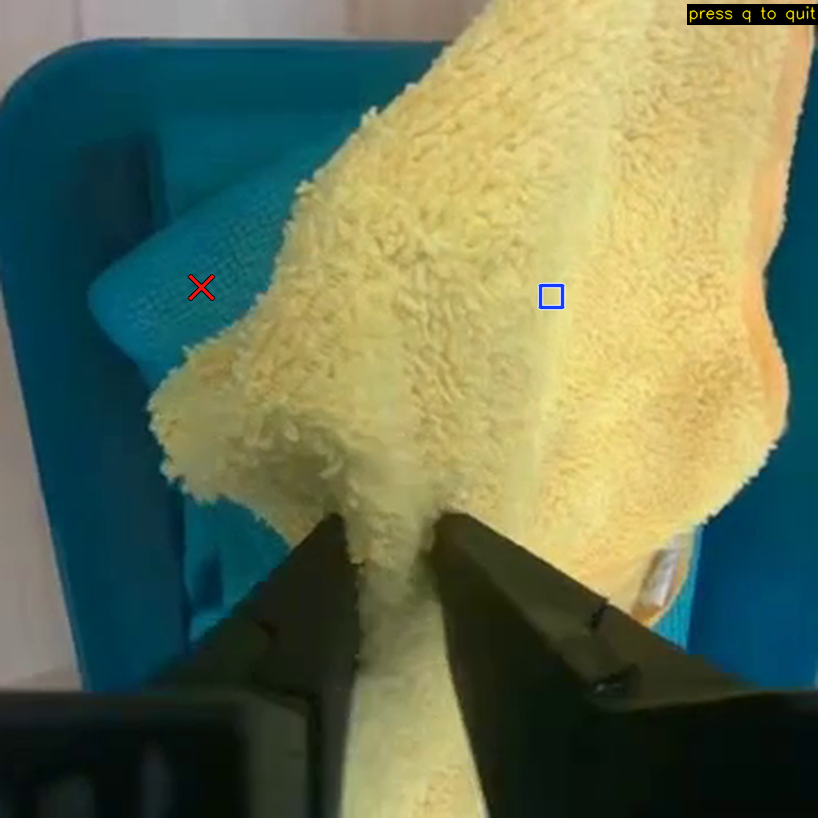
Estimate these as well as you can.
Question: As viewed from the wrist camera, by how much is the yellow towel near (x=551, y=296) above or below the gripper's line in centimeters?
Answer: Estimate: 3.4 cm up.

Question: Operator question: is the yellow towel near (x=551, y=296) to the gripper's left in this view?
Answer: no

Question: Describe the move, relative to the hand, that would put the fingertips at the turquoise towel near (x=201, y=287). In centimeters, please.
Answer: I'd say 3.5 cm to the left, 2.7 cm up and 4.8 cm forward.

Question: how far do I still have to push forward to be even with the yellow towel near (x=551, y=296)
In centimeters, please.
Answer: Roughly 0.7 cm.

